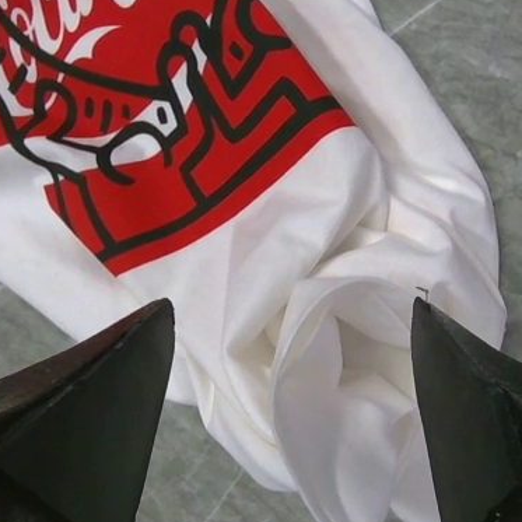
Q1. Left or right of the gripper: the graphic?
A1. left

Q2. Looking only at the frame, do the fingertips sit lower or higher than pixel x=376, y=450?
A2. higher

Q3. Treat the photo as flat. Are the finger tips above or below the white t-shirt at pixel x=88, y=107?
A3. below

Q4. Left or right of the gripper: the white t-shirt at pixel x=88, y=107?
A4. left

